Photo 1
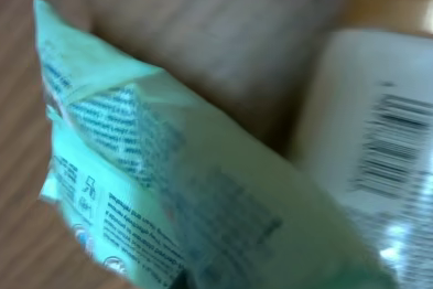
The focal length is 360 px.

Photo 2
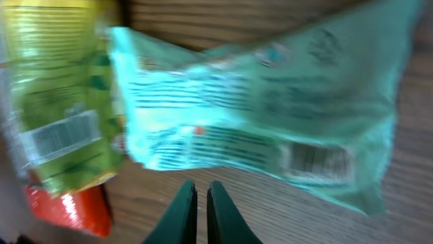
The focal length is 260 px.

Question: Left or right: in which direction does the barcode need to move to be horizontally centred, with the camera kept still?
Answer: right

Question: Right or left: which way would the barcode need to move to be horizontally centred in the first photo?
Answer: left

